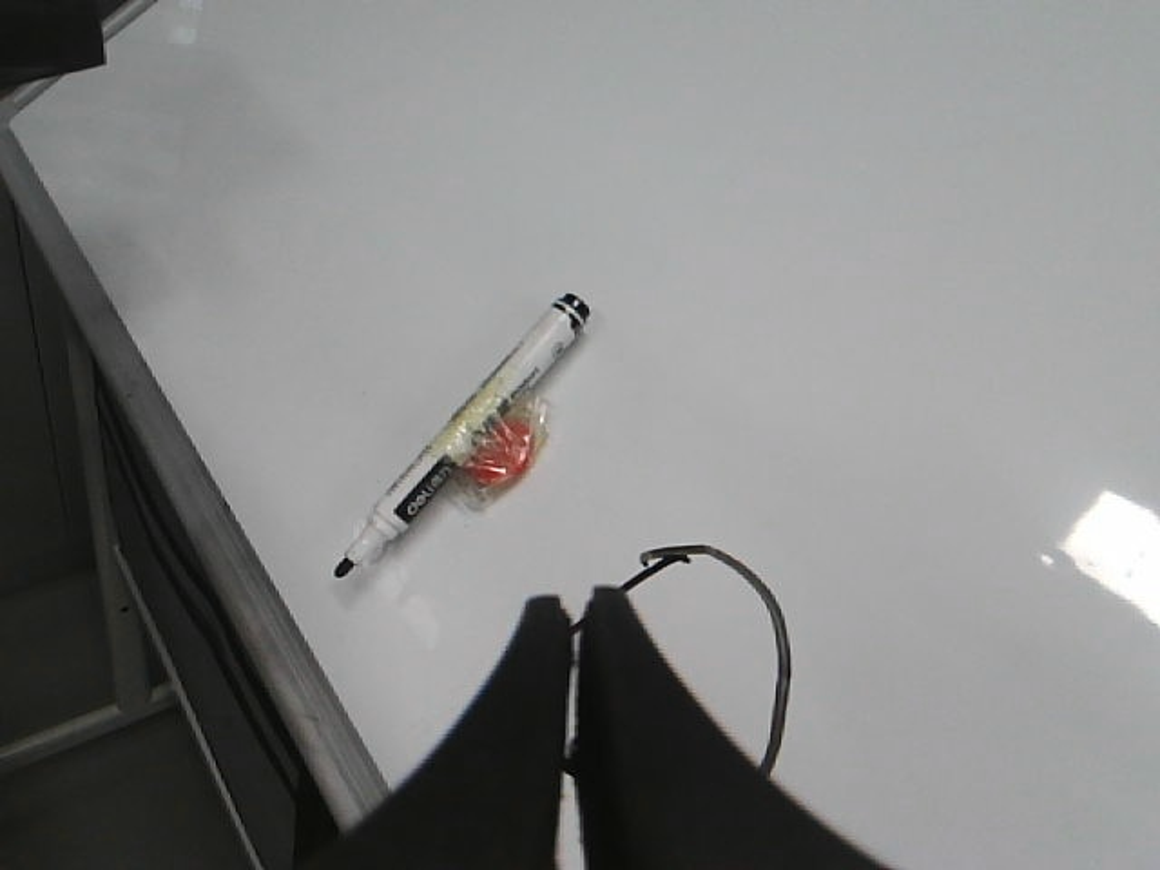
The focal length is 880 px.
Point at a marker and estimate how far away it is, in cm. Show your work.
Location: (553, 334)
Endpoints: (337, 576), (581, 301)
Apparent size = sqrt((581 - 337)^2 + (576 - 301)^2) = 368 px
Physical size: about 14.0 cm
Distance = focal length * physical size / apparent size = 880 * 14.0 / 368 = 33.5 cm
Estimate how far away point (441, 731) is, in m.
0.312
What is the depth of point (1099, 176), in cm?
32.8
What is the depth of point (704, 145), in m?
0.390
